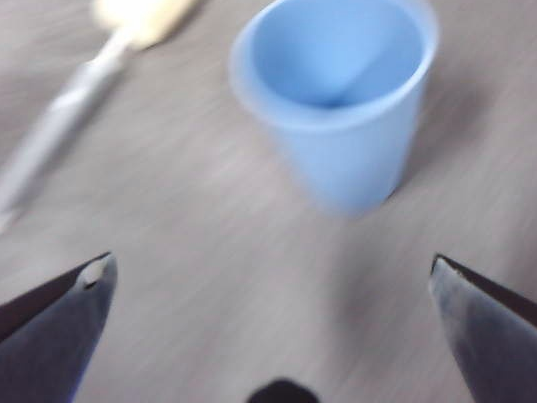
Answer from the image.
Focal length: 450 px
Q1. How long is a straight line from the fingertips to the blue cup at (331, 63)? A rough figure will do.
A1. around 5 inches

